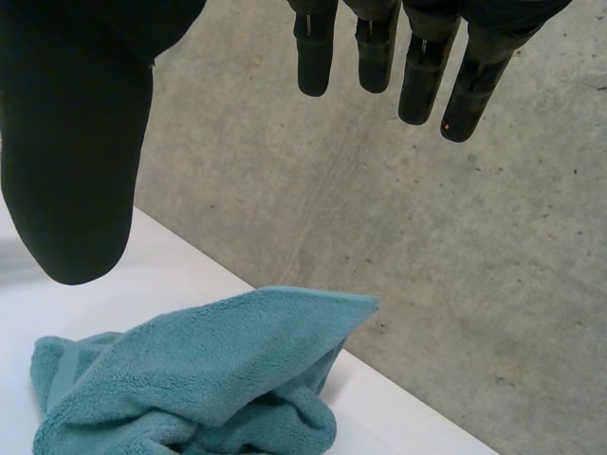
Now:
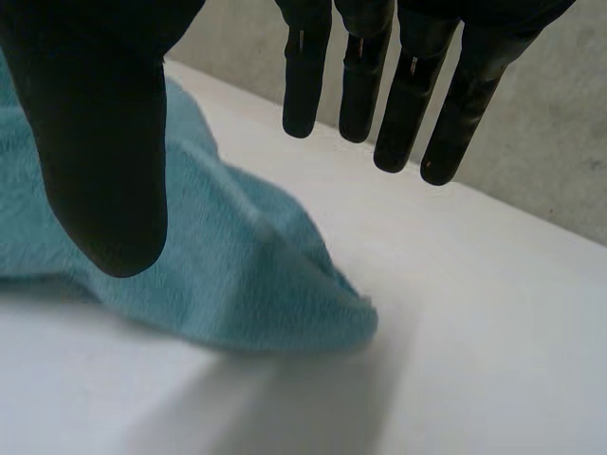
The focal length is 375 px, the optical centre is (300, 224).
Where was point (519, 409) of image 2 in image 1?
out of view
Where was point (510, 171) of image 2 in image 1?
[427, 371]
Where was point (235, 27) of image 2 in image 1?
[192, 187]
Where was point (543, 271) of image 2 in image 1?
out of view
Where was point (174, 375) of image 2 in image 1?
out of view
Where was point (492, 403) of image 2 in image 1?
out of view
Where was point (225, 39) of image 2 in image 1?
[180, 194]
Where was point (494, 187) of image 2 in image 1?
[413, 383]
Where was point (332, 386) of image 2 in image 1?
out of view
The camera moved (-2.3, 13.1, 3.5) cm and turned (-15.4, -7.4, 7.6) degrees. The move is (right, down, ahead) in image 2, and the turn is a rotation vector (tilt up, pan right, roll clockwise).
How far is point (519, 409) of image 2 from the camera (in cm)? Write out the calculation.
Match in image 1: out of view, so can't triangulate
Depth: about 25.8 cm
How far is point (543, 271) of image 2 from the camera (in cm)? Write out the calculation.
Match in image 1: out of view, so can't triangulate
Depth: about 43.5 cm
